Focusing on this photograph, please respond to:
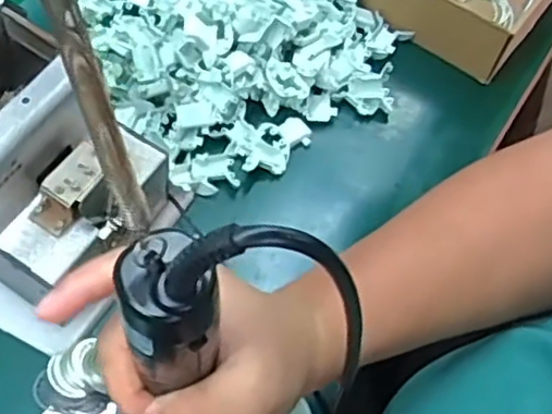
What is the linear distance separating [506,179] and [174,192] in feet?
0.846

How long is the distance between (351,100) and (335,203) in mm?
98

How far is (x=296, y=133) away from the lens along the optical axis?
24.73 inches

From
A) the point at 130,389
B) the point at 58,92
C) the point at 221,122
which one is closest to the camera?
the point at 130,389

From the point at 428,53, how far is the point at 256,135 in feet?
0.658

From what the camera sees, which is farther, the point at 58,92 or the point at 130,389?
the point at 58,92

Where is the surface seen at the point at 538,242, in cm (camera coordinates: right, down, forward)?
(14.9, 1.9, 42.7)

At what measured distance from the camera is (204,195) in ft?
1.951

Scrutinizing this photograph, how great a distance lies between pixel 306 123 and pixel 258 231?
1.356 ft

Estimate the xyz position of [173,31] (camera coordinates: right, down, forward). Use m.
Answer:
(-0.090, -0.155, 0.630)

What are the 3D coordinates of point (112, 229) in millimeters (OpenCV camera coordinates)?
(-111, 15, 495)

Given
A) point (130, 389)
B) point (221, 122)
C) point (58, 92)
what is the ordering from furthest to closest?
point (221, 122) > point (58, 92) > point (130, 389)

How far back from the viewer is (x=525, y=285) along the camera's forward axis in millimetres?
426

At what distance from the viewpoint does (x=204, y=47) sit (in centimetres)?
60.6

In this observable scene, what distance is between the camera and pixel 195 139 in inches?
24.05

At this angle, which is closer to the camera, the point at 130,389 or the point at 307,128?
the point at 130,389

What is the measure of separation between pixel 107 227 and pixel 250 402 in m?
0.207

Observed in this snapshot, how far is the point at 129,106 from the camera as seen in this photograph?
0.608 meters

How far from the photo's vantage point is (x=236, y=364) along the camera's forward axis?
33.4cm

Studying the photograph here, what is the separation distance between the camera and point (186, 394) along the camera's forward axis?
0.320 meters

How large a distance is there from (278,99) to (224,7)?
92 millimetres

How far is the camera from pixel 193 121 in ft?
2.001
